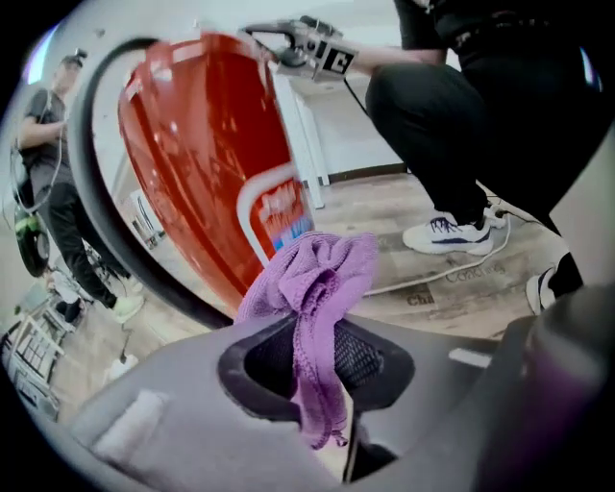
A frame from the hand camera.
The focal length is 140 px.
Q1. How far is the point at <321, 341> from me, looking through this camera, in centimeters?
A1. It's 8.7 centimeters away.

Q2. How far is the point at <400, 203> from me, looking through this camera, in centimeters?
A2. It's 65.0 centimeters away.

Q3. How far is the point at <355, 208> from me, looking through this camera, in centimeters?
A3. It's 72.1 centimeters away.

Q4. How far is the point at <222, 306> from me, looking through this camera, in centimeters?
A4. It's 39.7 centimeters away.

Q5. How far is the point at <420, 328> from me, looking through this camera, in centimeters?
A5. It's 22.2 centimeters away.

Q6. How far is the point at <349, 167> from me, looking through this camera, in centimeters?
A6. It's 111.7 centimeters away.

